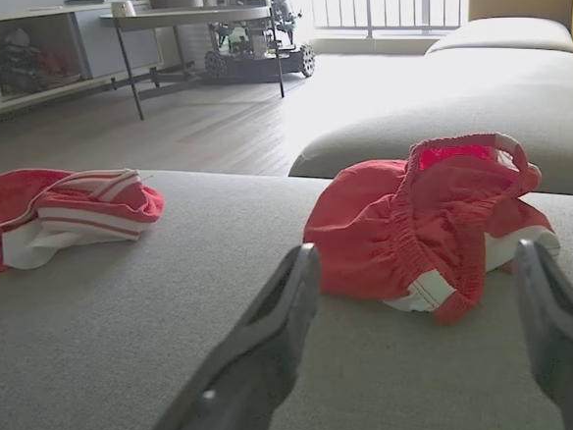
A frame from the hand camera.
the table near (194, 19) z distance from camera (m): 2.54
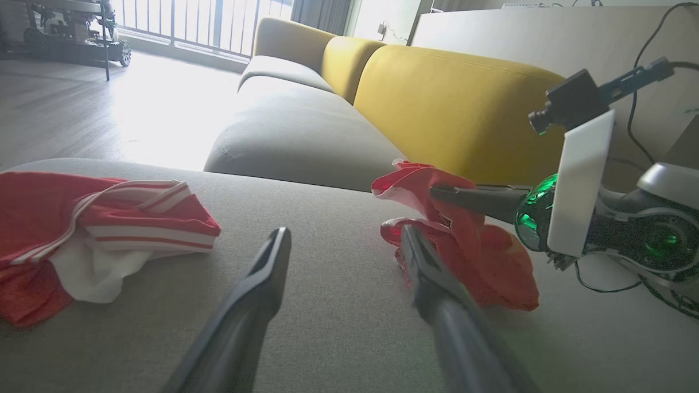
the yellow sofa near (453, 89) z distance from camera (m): 0.81
